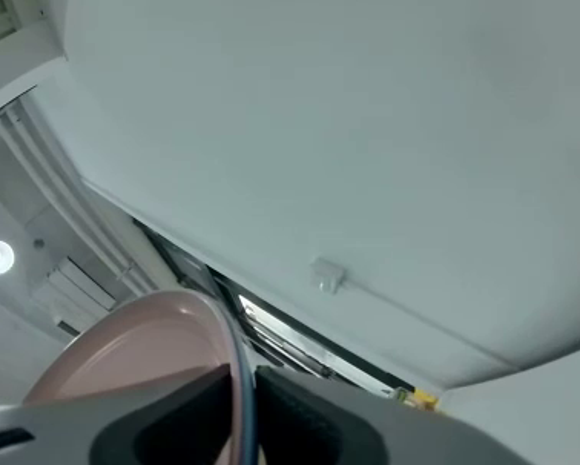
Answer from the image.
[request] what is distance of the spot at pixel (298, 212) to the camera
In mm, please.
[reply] 562 mm
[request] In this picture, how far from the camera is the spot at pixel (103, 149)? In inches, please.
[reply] 43 in
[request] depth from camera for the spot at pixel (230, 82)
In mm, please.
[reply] 406 mm
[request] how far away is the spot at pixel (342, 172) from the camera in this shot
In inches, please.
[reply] 17 in
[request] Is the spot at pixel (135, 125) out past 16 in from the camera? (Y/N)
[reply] Y
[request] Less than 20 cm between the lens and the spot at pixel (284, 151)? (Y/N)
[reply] N
